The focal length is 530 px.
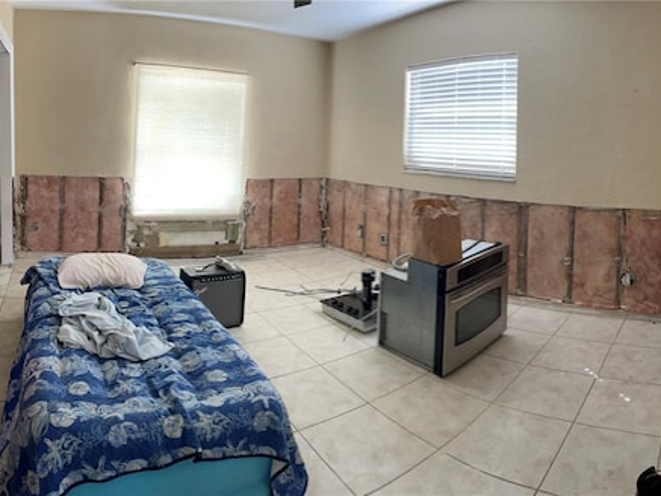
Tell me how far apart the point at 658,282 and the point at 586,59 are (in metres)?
1.82

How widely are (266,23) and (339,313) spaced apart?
3586 millimetres

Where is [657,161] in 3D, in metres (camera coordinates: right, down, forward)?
(2.45, -0.65, 3.90)

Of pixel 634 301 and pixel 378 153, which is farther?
pixel 378 153

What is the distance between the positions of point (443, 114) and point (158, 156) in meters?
3.10

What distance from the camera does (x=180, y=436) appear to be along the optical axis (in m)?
1.86

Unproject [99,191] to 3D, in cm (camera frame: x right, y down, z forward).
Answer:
(-247, -61, 582)

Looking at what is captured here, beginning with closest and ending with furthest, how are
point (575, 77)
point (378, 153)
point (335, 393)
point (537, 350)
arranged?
1. point (335, 393)
2. point (537, 350)
3. point (575, 77)
4. point (378, 153)

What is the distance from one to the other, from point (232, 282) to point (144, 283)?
620 mm

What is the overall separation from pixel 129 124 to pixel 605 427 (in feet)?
17.2

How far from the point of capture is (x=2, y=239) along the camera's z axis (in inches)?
212

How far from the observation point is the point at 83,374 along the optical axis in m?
2.17

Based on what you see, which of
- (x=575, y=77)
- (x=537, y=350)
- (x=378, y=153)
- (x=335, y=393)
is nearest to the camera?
(x=335, y=393)

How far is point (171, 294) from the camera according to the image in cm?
332

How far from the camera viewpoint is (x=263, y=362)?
3334mm

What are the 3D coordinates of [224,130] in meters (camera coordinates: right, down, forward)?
(-1.21, -1.34, 6.18)

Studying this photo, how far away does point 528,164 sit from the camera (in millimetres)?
4491

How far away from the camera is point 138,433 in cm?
183

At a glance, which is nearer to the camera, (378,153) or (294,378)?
(294,378)

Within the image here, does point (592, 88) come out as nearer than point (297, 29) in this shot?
Yes

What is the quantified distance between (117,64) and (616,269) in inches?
205

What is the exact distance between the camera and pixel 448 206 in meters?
3.26

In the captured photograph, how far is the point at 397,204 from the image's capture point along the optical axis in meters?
5.77
